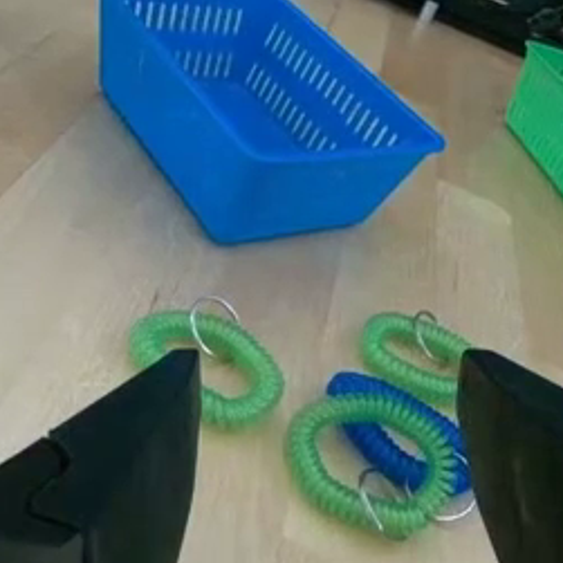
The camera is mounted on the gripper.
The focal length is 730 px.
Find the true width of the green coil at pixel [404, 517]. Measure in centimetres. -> 6.1 cm
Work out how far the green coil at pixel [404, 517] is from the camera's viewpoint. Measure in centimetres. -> 24.1 cm
